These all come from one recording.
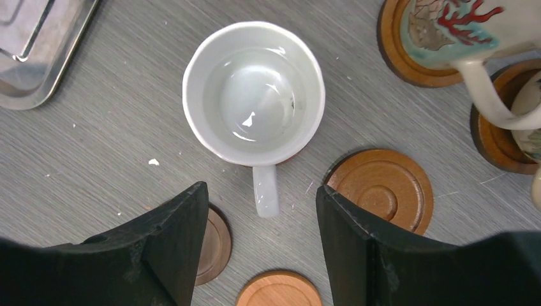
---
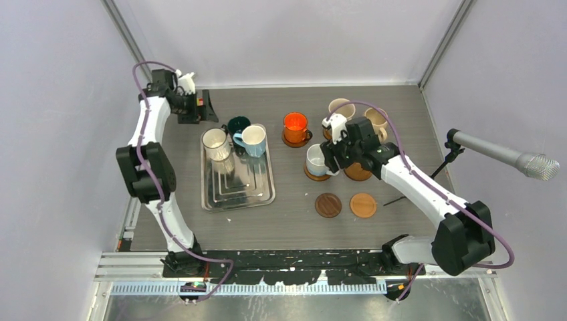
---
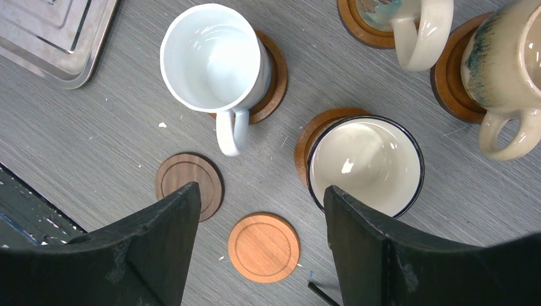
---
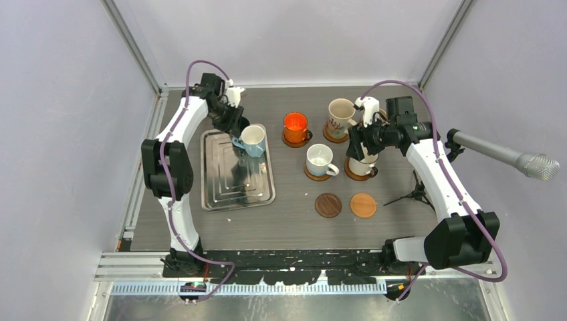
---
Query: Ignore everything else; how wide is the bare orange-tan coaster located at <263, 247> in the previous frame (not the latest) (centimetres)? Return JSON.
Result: {"value_cm": 9.0}
